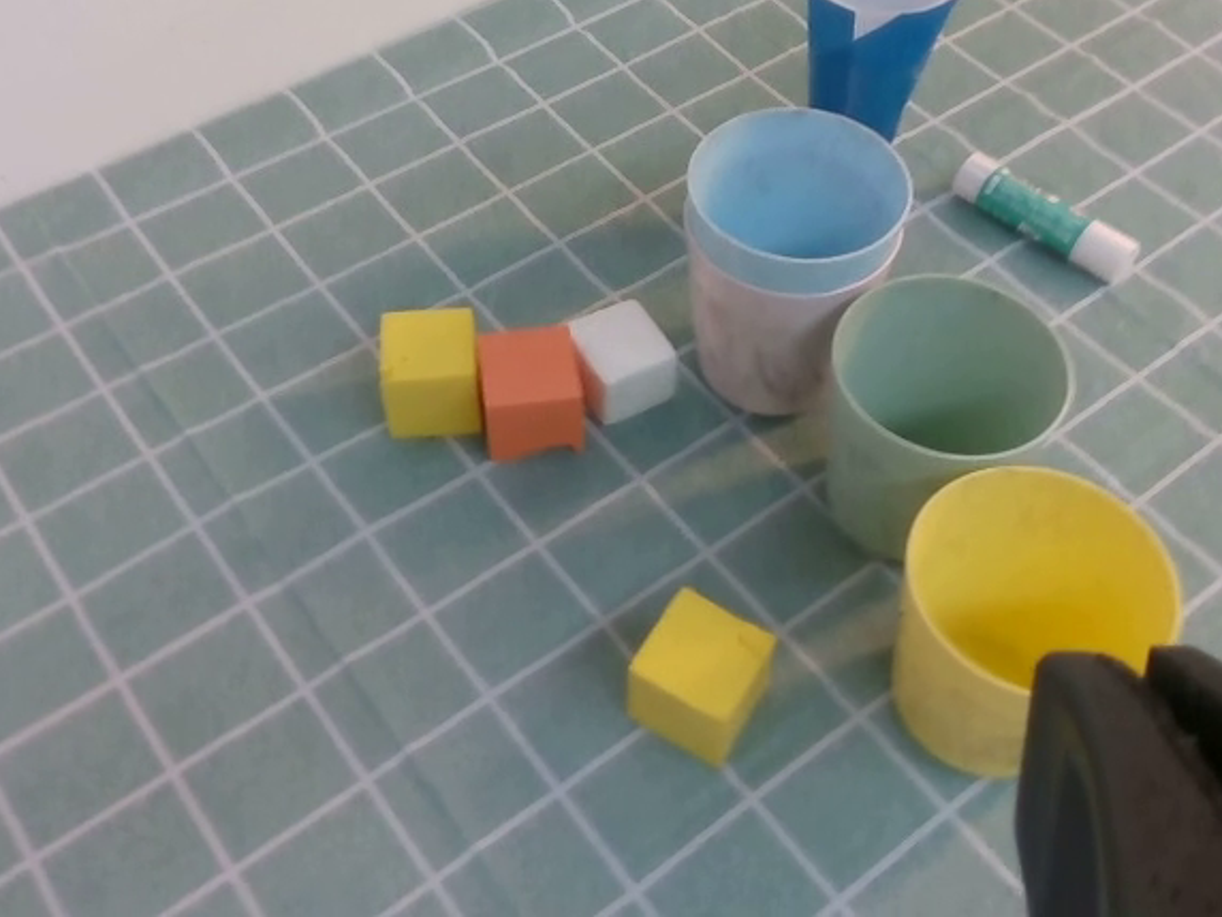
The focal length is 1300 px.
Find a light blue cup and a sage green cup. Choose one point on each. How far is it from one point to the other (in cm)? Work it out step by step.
Light blue cup: pixel (797, 191), depth ≈ 48.5 cm
Sage green cup: pixel (947, 411), depth ≈ 48.6 cm
Gap in the image plane ≈ 9.9 cm
Depth gap = 48.6 - 48.5 = 0.1 cm
Total distance = √(gap in the image plane² + depth gap²) = √(9.9² + 0.1²) = 9.9 cm
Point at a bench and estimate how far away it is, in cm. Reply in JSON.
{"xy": [204, 640], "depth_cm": 44.9}
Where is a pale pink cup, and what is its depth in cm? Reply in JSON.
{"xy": [768, 345], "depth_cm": 46.3}
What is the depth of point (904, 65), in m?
0.489
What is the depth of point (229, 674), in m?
0.441
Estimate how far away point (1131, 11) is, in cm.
67.2
